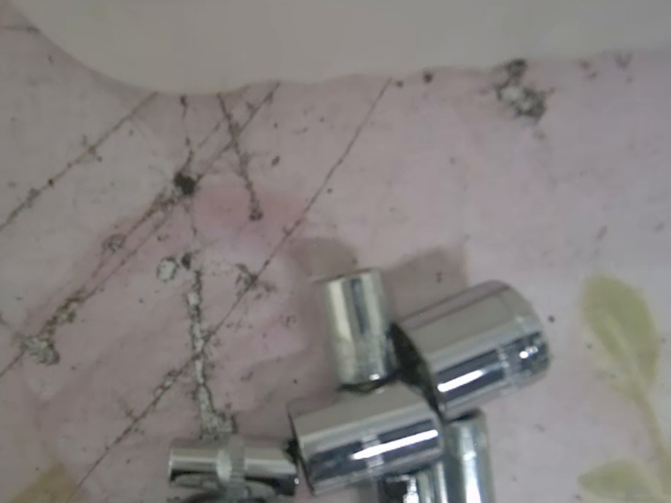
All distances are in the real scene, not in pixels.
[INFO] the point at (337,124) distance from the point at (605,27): 5.1 centimeters
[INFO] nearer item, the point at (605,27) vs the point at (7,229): the point at (7,229)
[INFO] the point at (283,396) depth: 9.9 centimeters
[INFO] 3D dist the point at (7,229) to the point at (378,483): 8.8 centimeters
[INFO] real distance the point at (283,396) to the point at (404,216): 4.2 centimeters
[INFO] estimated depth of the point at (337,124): 10.4 centimeters
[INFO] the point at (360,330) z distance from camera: 9.2 centimeters
